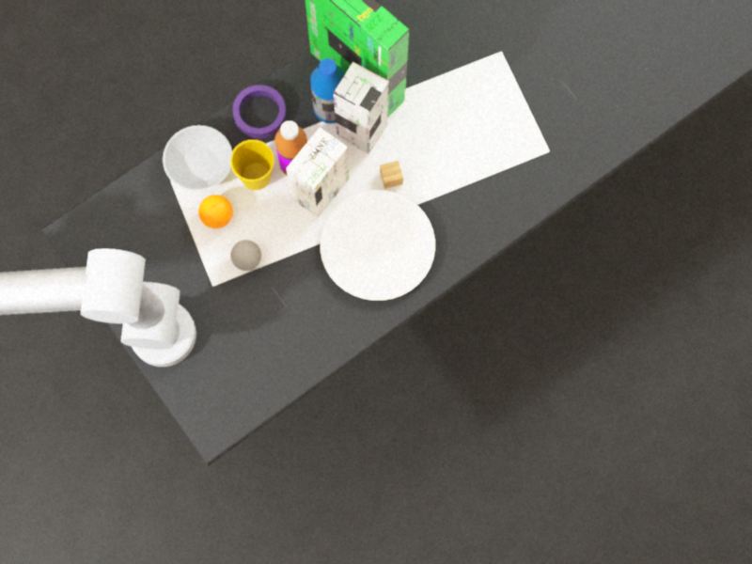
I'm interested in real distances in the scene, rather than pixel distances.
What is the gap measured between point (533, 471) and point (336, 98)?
1093 millimetres

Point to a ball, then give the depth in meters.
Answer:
[245,255], 2.374 meters

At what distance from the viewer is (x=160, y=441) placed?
2.996 m

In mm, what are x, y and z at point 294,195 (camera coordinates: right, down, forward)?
(-149, -158, 2423)

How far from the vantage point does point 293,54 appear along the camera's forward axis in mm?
3241

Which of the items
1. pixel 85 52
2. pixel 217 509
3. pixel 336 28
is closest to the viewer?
pixel 336 28

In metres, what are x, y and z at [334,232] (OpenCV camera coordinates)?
(-0.077, -0.091, 2.431)

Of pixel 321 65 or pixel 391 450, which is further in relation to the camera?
pixel 391 450

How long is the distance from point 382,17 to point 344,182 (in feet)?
1.172

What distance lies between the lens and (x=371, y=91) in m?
2.289

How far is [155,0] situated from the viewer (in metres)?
3.278

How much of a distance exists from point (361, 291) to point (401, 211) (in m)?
0.172

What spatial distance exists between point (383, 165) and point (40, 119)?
113.2cm

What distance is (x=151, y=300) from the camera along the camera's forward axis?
2.146m

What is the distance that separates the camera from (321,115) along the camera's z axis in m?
2.467

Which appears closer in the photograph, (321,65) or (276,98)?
(321,65)

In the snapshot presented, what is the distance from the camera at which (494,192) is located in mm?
2465

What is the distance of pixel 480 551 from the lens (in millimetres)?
2934
